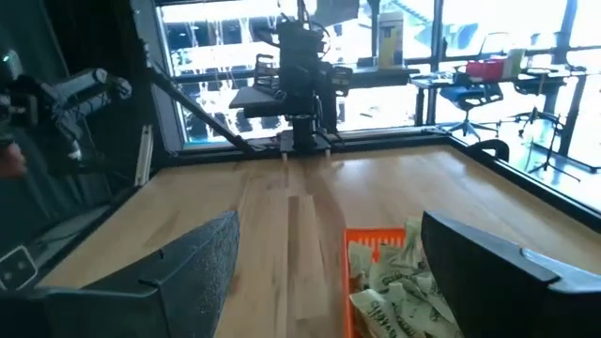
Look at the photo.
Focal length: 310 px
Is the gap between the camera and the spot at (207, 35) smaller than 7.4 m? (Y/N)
Y.
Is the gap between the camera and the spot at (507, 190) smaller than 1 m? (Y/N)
Y.
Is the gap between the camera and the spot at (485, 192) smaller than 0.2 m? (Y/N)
N.
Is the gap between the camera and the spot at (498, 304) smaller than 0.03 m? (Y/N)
N.
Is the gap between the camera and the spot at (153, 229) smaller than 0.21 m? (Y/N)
N.
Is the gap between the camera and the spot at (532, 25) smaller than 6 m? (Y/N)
Y.
